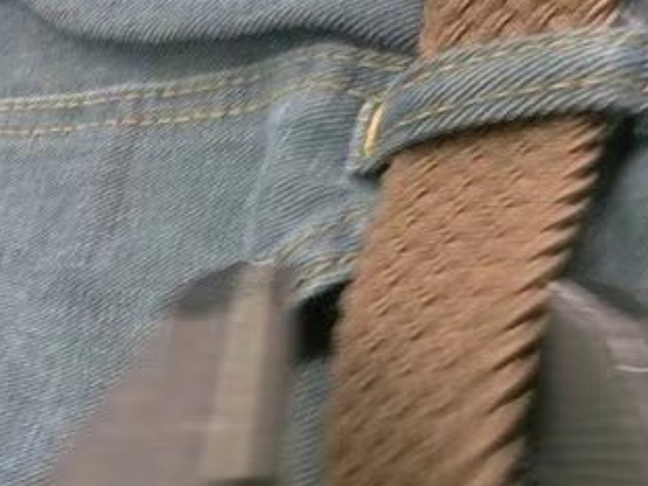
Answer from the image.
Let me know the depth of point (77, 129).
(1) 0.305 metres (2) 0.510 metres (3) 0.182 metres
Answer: 3
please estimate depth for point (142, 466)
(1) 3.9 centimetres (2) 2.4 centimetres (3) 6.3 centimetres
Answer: 3
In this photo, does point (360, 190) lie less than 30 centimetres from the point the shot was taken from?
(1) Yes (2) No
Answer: 1
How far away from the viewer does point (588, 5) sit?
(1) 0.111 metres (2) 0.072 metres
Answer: 1
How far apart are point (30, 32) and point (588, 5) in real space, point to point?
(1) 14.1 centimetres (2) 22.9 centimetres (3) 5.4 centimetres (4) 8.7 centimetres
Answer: 1
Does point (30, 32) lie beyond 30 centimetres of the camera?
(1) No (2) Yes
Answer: 1
